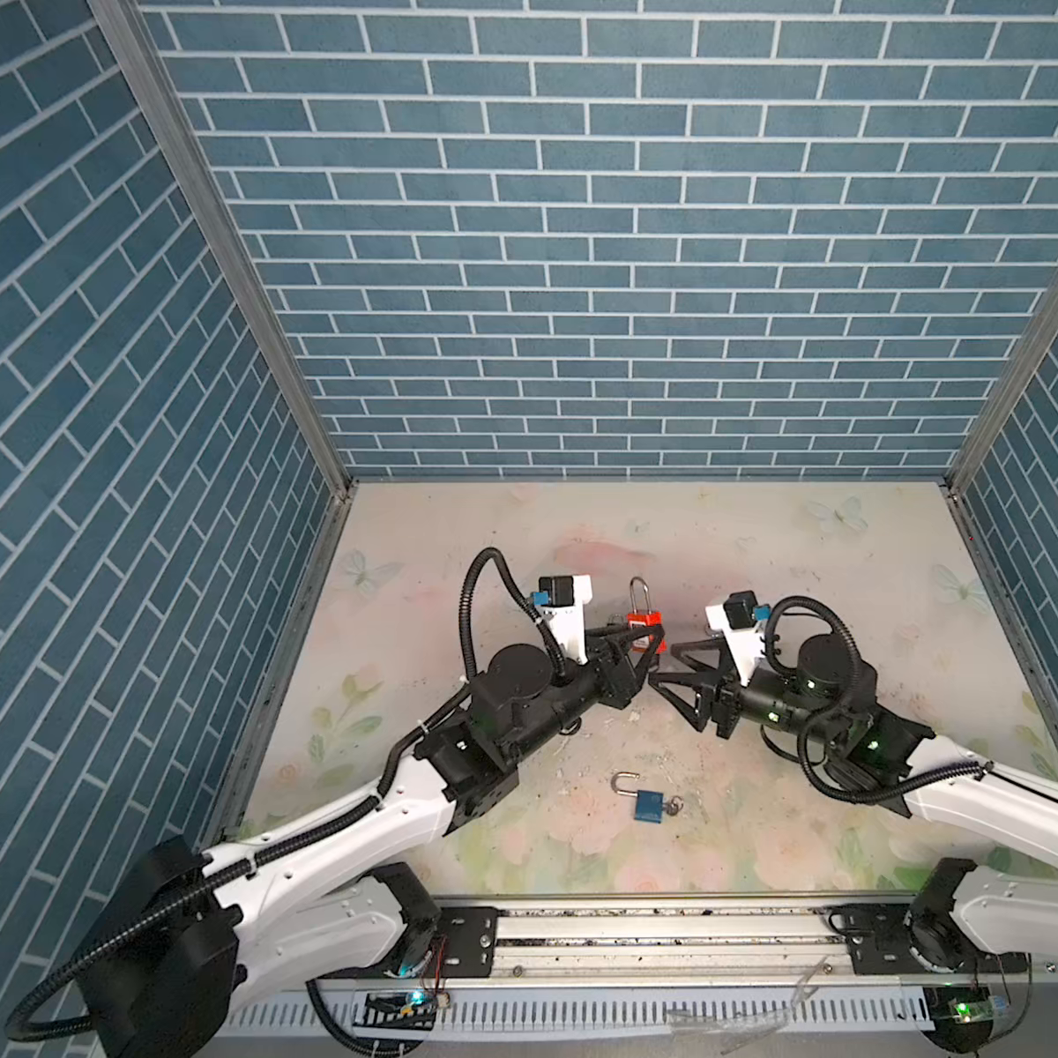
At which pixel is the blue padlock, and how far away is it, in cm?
(649, 806), 84.2 cm
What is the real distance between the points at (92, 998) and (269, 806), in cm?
45.9
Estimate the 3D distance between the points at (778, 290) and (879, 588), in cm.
50.8
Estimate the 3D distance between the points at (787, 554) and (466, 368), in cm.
63.3
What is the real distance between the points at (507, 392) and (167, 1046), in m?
0.914
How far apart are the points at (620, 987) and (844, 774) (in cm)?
37.1
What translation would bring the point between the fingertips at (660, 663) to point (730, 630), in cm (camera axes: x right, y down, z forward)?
6.8, -4.8, -7.5
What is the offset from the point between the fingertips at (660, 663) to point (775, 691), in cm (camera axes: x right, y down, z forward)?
11.5, 1.6, -7.1
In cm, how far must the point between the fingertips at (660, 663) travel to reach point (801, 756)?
18.4
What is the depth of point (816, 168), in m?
0.842
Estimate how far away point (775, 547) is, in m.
1.139
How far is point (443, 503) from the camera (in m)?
1.216
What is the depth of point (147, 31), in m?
0.729
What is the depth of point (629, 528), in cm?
116.7
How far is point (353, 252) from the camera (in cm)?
93.2
